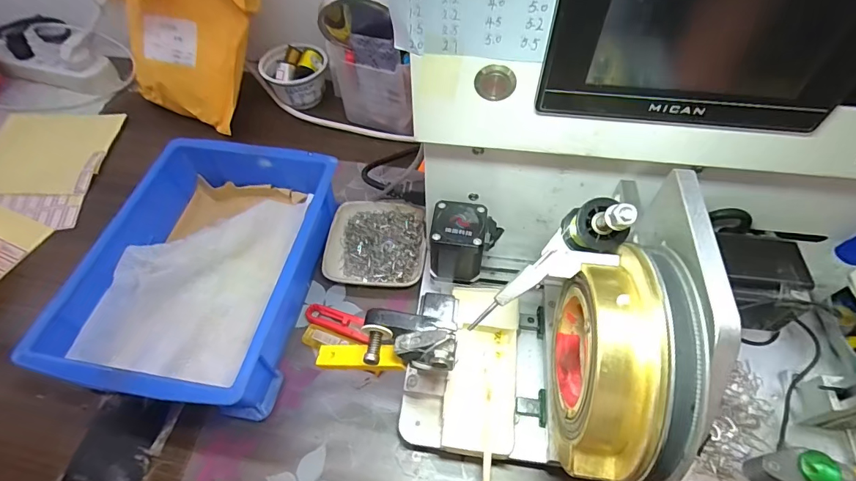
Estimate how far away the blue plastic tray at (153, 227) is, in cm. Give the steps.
Opposite edges: (218, 141), (141, 397)
True size ~ 24.6 cm
Size in the image = sqrt((218 - 141)**2 + (397 - 141)**2) = 267 px
Focal length ~ 440 px
Depth = focal length * true size / size in the image = 440 * 24.6 / 267 = 40.5 cm
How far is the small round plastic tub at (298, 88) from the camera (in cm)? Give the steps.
Opposite edges: (257, 67), (327, 67)
True size ~ 9.2 cm
Size in the image = 327 - 257 = 70 px
Depth = focal length * true size / size in the image = 440 * 9.2 / 70 = 57.8 cm
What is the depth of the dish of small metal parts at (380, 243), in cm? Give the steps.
Opposite edges: (325, 243), (425, 243)
True size ~ 10.1 cm
Size in the image = 425 - 325 = 100 px
Depth = focal length * true size / size in the image = 440 * 10.1 / 100 = 44.4 cm
